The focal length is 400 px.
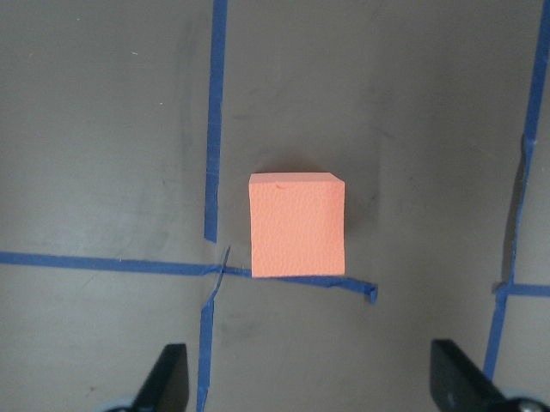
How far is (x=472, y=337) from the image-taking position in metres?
0.33

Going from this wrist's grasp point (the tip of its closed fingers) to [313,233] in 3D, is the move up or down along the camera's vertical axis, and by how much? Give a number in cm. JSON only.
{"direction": "up", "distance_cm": 4.2}

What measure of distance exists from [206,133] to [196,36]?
68 millimetres

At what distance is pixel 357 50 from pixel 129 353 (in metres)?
0.29

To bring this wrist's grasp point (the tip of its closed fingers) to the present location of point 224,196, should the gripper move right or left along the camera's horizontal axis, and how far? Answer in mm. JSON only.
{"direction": "left", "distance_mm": 51}

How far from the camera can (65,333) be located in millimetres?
321

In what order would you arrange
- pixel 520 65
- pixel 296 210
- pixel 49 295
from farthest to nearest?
1. pixel 49 295
2. pixel 520 65
3. pixel 296 210

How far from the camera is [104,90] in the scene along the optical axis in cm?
28.8

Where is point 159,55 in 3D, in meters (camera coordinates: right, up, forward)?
(-0.083, 0.109, 0.285)

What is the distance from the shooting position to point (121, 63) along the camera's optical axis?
0.28m

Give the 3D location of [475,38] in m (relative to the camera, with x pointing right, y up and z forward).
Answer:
(0.143, 0.122, 0.285)

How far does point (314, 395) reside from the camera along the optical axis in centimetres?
33.4

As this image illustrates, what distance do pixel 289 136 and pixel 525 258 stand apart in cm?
21.1

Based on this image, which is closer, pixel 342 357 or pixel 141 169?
pixel 141 169

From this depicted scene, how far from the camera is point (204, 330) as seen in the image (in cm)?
32.3

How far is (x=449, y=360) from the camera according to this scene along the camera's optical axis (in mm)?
129

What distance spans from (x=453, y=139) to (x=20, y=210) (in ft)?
1.09

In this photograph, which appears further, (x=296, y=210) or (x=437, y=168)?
(x=437, y=168)

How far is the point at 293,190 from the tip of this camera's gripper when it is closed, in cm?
10.6

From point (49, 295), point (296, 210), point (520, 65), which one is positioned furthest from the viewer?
point (49, 295)

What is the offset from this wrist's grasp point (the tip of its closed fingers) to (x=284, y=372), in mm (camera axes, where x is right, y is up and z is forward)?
(-6, -80, 170)

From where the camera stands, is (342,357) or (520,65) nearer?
(520,65)

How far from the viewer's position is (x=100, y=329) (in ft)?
1.05

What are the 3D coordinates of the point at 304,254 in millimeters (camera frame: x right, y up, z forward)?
(18, -29, 248)

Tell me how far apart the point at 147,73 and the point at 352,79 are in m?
0.15

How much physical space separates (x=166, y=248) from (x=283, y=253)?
109 millimetres

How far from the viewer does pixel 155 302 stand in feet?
1.04
